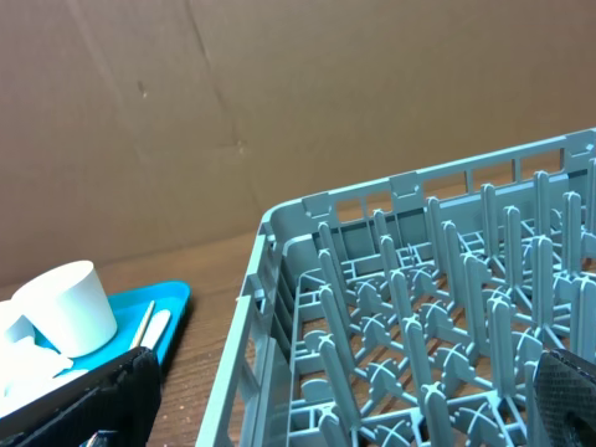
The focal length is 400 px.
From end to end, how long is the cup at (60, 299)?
3.9 inches
